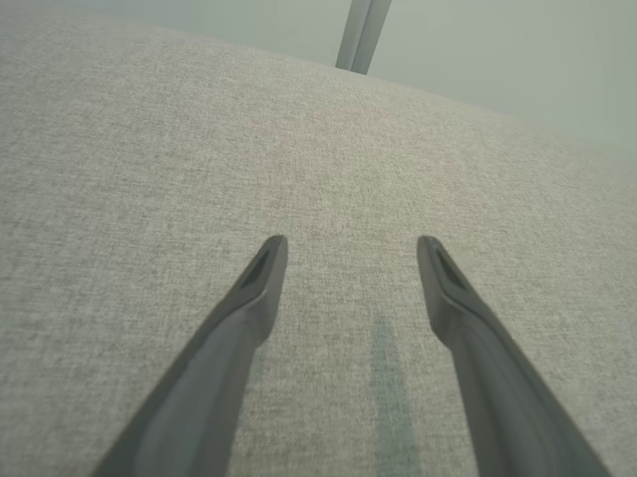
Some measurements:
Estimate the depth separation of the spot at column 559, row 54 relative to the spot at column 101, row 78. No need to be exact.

415 millimetres

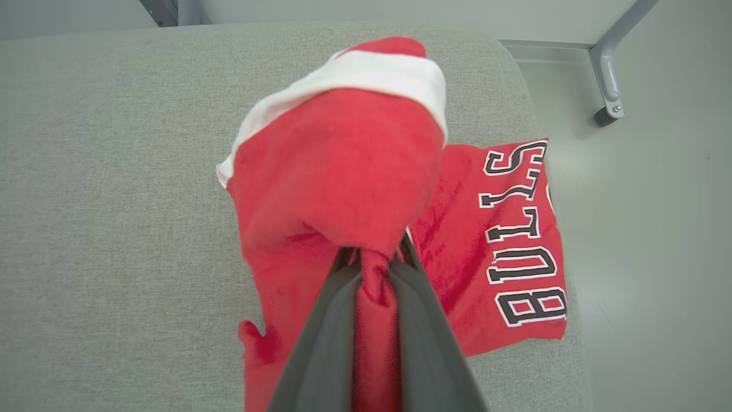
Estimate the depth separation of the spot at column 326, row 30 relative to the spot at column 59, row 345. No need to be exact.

104 millimetres

